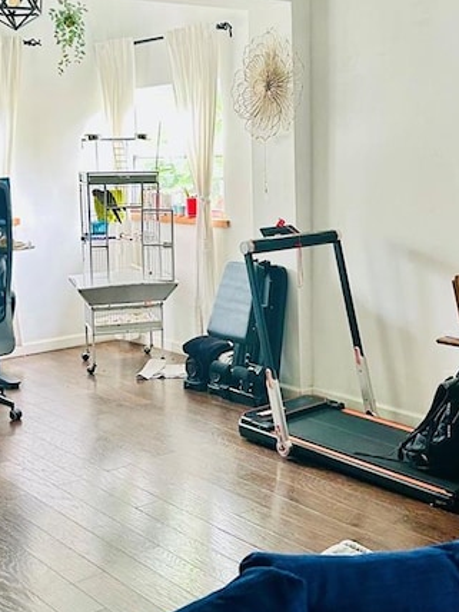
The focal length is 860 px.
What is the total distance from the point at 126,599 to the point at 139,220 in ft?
13.0

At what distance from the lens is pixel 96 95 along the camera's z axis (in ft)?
21.5

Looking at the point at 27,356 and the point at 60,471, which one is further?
the point at 27,356

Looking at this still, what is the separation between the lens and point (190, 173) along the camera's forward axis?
19.6 ft

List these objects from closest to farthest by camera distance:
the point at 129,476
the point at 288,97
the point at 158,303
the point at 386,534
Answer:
1. the point at 386,534
2. the point at 129,476
3. the point at 288,97
4. the point at 158,303

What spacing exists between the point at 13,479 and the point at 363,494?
1604mm

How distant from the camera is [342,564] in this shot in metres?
1.08

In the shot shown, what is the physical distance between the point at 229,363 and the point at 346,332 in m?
0.78

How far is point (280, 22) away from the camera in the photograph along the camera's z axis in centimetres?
476

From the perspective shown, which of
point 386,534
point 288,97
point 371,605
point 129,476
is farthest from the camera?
point 288,97

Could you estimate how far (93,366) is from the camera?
5886mm

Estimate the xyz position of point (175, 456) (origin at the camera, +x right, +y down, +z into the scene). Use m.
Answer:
(-0.26, 0.73, 4.23)

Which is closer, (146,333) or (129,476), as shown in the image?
(129,476)

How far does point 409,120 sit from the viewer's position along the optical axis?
4247 millimetres

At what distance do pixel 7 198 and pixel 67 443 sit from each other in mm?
1386

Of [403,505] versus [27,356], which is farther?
[27,356]

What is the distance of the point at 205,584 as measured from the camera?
9.84 feet

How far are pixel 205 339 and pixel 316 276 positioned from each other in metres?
0.87

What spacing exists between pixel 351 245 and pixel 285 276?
0.50m

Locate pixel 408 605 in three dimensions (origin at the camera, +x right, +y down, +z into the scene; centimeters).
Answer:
(22, 36, 105)

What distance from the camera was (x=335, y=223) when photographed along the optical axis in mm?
4788

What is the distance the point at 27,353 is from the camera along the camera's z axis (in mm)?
6426

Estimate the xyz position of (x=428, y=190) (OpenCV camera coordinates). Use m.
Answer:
(0.99, -0.57, 4.21)
